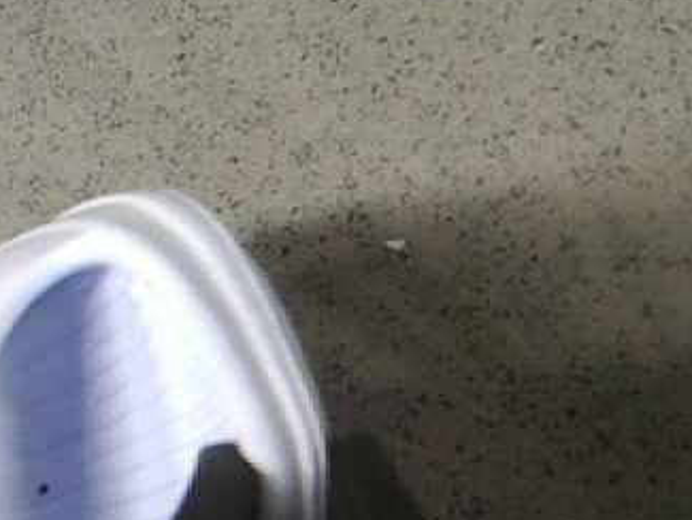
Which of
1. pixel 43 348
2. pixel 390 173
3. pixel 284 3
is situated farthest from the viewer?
pixel 284 3

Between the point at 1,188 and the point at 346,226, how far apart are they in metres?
0.12

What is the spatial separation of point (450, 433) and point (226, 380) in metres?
0.13

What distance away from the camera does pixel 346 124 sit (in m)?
0.28

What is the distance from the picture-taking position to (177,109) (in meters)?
0.30

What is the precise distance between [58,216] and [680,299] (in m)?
0.17

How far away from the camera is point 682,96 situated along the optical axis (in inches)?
9.72

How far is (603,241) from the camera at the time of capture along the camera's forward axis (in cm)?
24.3

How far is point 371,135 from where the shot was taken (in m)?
0.27

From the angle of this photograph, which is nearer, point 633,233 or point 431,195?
point 633,233

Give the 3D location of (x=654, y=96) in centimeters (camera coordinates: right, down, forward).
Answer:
(7.2, -3.8, 24.9)

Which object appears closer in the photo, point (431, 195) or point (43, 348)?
point (43, 348)

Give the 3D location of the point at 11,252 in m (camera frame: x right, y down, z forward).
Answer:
(-0.056, -0.001, 0.172)

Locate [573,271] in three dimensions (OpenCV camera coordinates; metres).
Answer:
(0.052, 0.003, 0.243)

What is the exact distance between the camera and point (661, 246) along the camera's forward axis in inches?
9.37

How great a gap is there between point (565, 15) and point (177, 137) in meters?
0.11

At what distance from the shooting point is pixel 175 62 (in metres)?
0.30

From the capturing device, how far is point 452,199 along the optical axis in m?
0.26

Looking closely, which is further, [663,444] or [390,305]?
[390,305]

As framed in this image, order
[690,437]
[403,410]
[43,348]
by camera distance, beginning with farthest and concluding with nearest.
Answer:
[403,410] > [690,437] > [43,348]

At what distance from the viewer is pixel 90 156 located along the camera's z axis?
1.002 ft

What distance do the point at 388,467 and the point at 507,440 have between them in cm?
13.7
